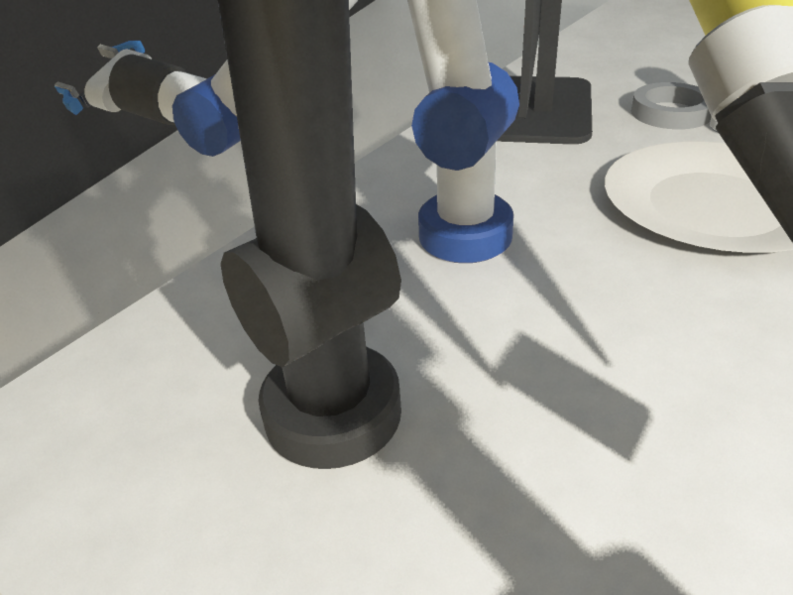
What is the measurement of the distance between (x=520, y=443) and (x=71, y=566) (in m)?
0.318

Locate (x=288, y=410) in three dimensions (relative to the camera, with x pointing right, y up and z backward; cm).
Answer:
(-7.9, -8.2, -49.3)

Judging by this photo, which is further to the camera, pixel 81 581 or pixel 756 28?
pixel 81 581

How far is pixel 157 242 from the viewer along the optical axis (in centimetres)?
250.6

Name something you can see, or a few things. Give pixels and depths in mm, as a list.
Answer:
- plate (695, 197): 754 mm

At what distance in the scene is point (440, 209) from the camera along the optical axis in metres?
0.686

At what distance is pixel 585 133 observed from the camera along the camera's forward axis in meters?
0.885

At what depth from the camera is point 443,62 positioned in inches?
23.07

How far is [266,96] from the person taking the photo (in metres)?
0.330

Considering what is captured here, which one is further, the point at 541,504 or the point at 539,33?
the point at 539,33

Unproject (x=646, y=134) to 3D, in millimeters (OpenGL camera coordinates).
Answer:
(332, 216, -895)

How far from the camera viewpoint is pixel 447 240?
67.0cm

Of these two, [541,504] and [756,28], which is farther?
[541,504]

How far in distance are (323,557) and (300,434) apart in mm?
84

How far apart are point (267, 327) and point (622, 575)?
0.879 feet

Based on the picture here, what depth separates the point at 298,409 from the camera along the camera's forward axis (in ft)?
1.611

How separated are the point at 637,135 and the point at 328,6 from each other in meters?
0.686

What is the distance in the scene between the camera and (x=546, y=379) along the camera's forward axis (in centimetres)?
55.2
